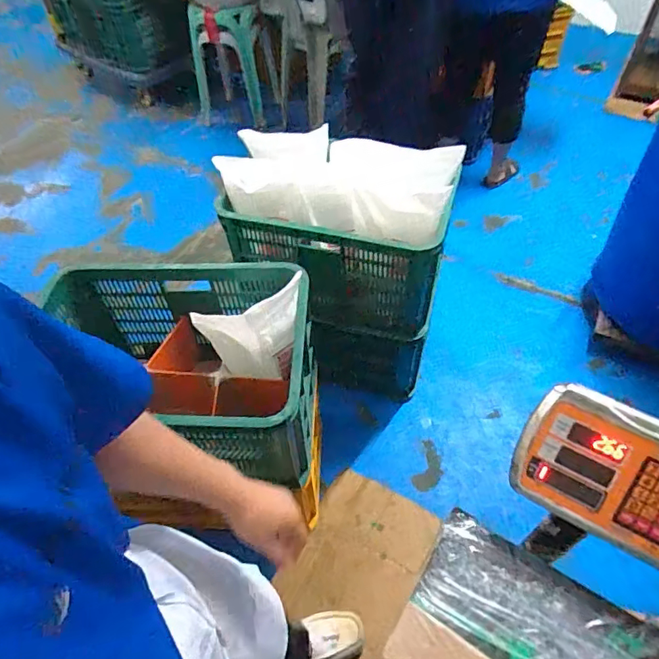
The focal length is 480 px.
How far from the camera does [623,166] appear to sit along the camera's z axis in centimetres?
213.9

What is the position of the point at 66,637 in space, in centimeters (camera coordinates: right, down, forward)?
(-12.2, 14.2, 22.3)

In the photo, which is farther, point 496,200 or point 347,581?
point 496,200

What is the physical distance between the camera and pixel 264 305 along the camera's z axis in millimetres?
826

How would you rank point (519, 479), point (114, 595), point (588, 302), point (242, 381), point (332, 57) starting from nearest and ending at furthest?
point (114, 595), point (519, 479), point (242, 381), point (588, 302), point (332, 57)

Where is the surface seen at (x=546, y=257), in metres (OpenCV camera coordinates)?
(0.838, -0.278, 1.857)

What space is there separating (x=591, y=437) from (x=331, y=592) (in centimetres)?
83.3

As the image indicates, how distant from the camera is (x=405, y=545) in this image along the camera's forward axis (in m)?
1.221

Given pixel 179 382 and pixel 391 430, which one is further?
pixel 391 430

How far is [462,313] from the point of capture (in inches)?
70.45

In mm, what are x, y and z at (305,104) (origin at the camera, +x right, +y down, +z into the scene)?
(-131, -1230, 2633)

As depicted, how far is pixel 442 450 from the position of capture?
1384 mm

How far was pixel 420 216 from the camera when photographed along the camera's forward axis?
1.021 metres

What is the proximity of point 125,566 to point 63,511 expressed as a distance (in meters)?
0.082

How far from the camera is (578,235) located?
191.4cm

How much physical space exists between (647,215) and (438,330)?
0.734 m

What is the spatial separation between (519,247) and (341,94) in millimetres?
1243

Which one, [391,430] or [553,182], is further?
[553,182]

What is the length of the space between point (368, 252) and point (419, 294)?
0.553 ft

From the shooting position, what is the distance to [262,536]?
20.81 inches

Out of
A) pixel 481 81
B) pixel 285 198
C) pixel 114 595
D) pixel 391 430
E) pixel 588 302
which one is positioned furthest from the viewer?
pixel 481 81

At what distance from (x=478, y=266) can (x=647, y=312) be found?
23.87 inches

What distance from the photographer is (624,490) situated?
0.615m
